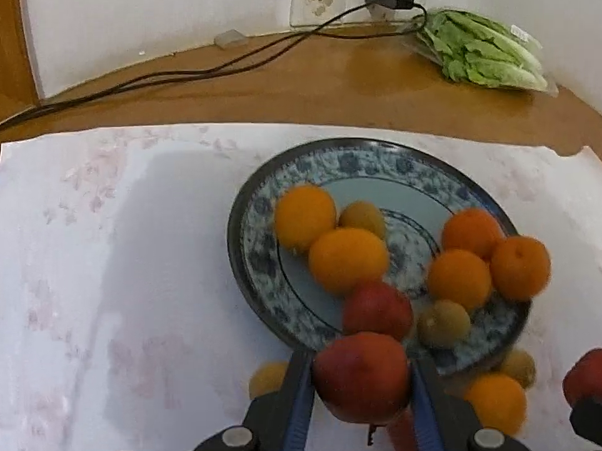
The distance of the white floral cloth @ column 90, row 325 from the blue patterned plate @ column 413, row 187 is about two hundred sixteen millimetres.
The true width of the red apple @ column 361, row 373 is twenty-eight millimetres.
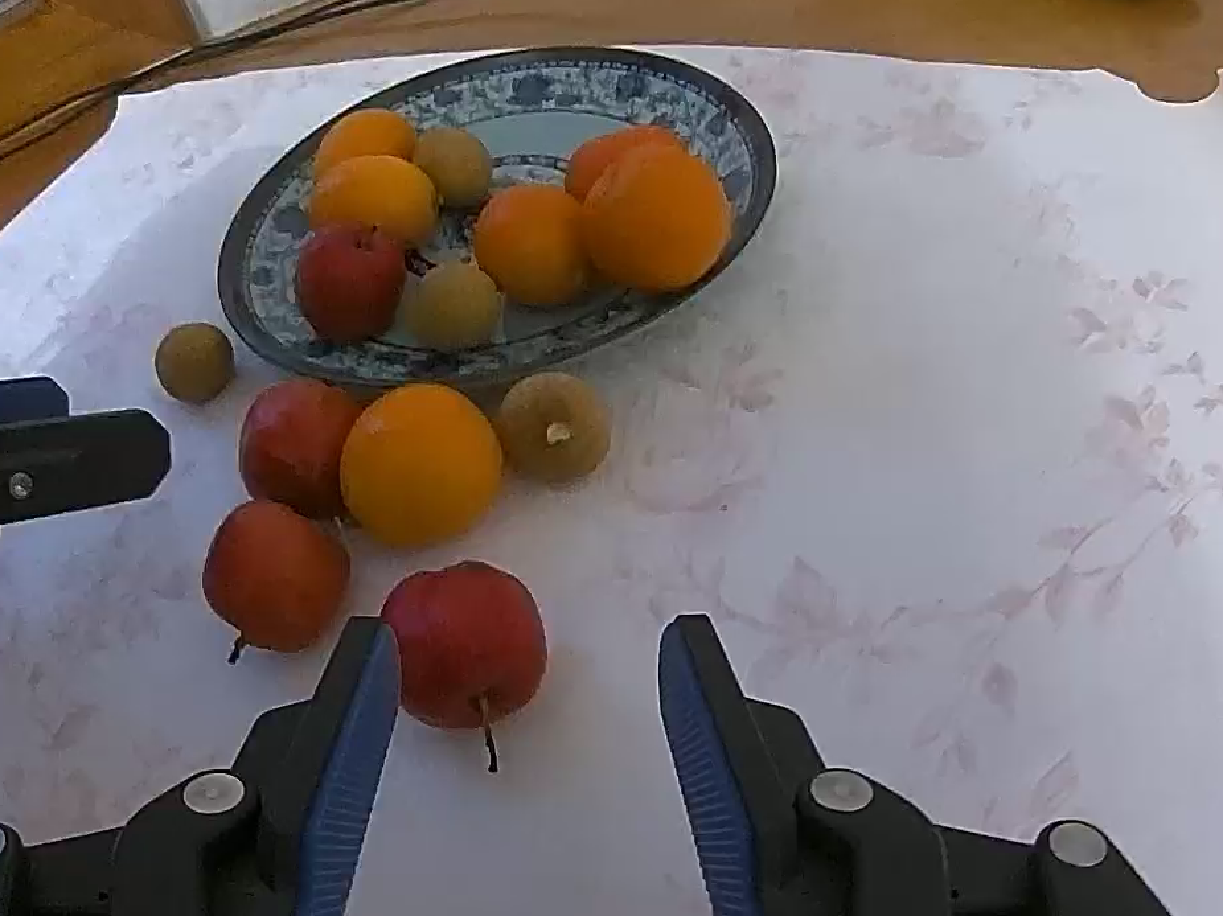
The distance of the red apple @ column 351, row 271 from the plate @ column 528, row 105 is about one hundred twenty-five millimetres.
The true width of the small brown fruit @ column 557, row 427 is twenty-four millimetres.
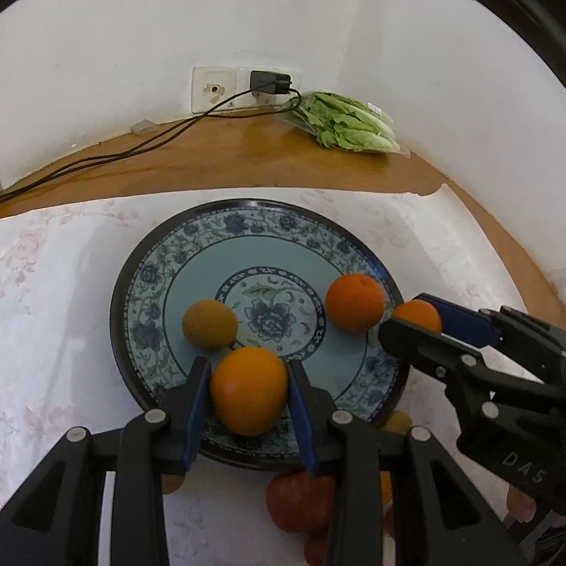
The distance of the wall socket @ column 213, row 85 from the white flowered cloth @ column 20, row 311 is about four hundred thirty-seven millimetres.
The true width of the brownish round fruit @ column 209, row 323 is twenty-six millimetres.
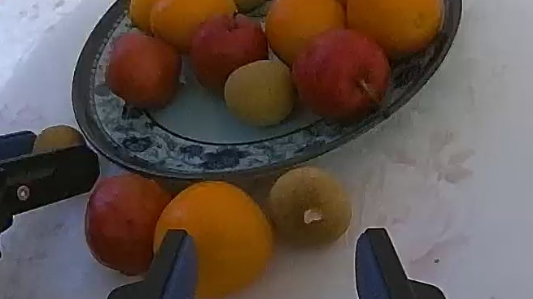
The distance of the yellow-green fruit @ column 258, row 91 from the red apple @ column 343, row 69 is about thirty-two millimetres.
